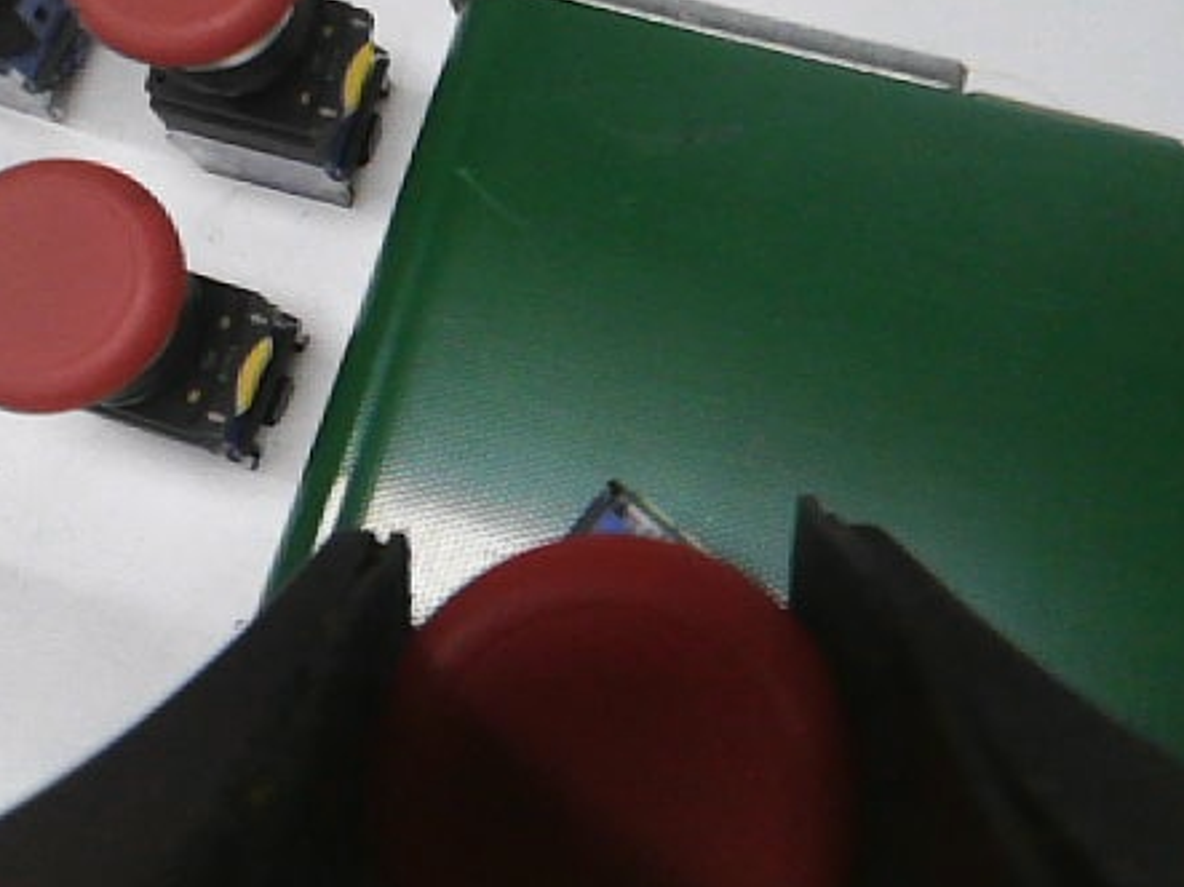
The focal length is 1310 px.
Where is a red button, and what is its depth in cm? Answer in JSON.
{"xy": [49, 279], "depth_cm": 18.7}
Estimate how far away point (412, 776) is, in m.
0.100
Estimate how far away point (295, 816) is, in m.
0.084
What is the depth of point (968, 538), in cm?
18.0
